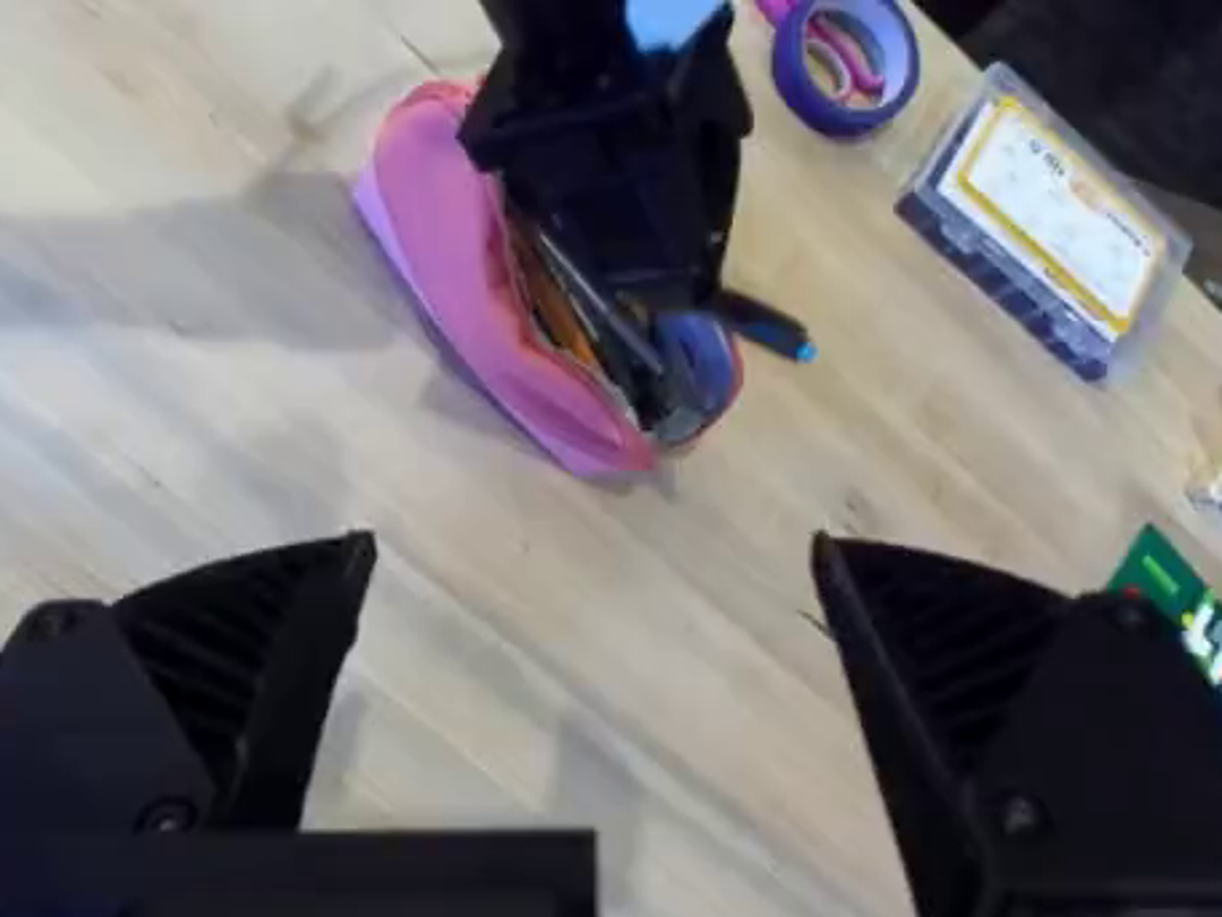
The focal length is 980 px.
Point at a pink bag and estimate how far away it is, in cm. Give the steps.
Pixel: (426, 199)
Opposite edges: (392, 110), (586, 474)
Size in the image = √((586 − 392)² + (474 − 110)²) = 412 px
True size ≈ 21.0 cm
Distance = focal length × true size / size in the image = 980 × 21.0 / 412 = 50.0 cm
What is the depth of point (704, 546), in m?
0.549
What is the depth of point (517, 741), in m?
0.490
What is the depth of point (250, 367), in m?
0.485
